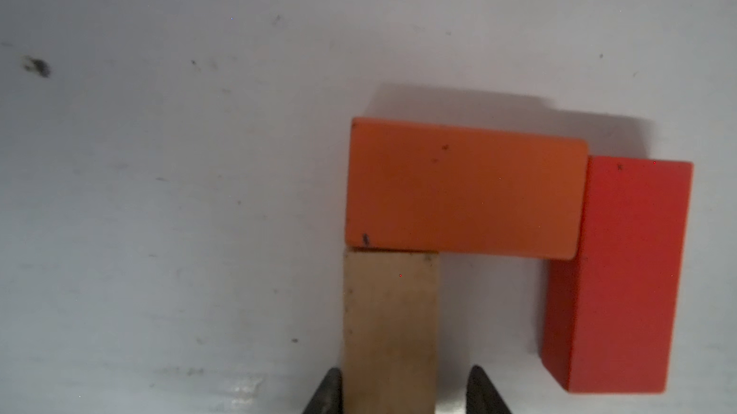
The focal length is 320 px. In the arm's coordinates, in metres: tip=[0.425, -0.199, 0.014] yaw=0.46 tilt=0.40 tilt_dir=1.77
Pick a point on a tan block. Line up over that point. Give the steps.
Tan block: at (389, 341)
Going straight down, the gripper lands at: (403, 381)
Offset right in the picture ≈ -0.005 m
Offset up in the picture ≈ 0.018 m
Picture right, in the arm's axes = (cos(yaw), sin(yaw)) = (cos(0.46), sin(0.46)) = (0.896, 0.444)
Picture up, in the arm's axes = (-sin(yaw), cos(yaw)) = (-0.444, 0.896)
Move = offset right × picture right + offset up × picture up = -0.005 × (0.896, 0.444) + 0.018 × (-0.444, 0.896) = (-0.012, 0.014) m
Target = tip + move = (0.425, -0.199) + (-0.012, 0.014) = (0.413, -0.185) m
Distance to move = √((-0.012)² + 0.014²) = 0.018 m
Already lined up (within 0.02 m)? 0.018 < 0.02, so yes
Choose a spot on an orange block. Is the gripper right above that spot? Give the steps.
Orange block: at (463, 189)
Going straight down, the gripper lands at: (403, 381)
Offset right in the picture ≈ 0.014 m
Offset up in the picture ≈ 0.055 m
Picture right, in the arm's axes = (cos(yaw), sin(yaw)) = (cos(0.46), sin(0.46)) = (0.896, 0.444)
Picture up, in the arm's axes = (-sin(yaw), cos(yaw)) = (-0.444, 0.896)
Move = offset right × picture right + offset up × picture up = 0.014 × (0.896, 0.444) + 0.055 × (-0.444, 0.896) = (-0.012, 0.055) m
Target = tip + move = (0.425, -0.199) + (-0.012, 0.055) = (0.413, -0.144) m
Distance to move = √((-0.012)² + 0.055²) = 0.056 m
Lined up (within 0.02 m)? 0.056 ≥ 0.02, so no
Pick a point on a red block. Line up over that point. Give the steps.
Red block: at (616, 277)
Going straight down, the gripper lands at: (403, 381)
Offset right in the picture ≈ 0.054 m
Offset up in the picture ≈ 0.032 m
Picture right, in the arm's axes = (cos(yaw), sin(yaw)) = (cos(0.46), sin(0.46)) = (0.896, 0.444)
Picture up, in the arm's axes = (-sin(yaw), cos(yaw)) = (-0.444, 0.896)
Move = offset right × picture right + offset up × picture up = 0.054 × (0.896, 0.444) + 0.032 × (-0.444, 0.896) = (0.034, 0.053) m
Target = tip + move = (0.425, -0.199) + (0.034, 0.053) = (0.459, -0.146) m
Distance to move = √(0.034² + 0.053²) = 0.063 m
Already lined up (within 0.02 m)? 0.063 ≥ 0.02, so no
